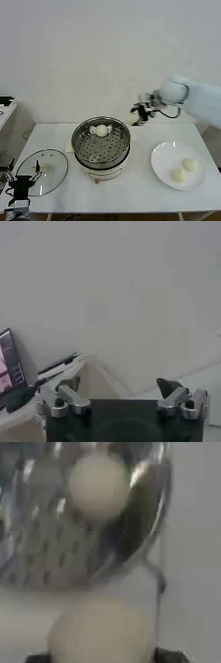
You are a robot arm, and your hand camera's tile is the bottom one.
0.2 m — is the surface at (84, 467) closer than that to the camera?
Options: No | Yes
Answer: No
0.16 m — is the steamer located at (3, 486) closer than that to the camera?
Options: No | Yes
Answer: No
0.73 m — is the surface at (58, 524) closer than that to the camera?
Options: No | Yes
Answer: Yes
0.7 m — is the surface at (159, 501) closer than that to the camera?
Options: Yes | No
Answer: Yes
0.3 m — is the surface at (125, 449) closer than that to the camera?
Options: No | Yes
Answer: No
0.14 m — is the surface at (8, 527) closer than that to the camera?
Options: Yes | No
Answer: No
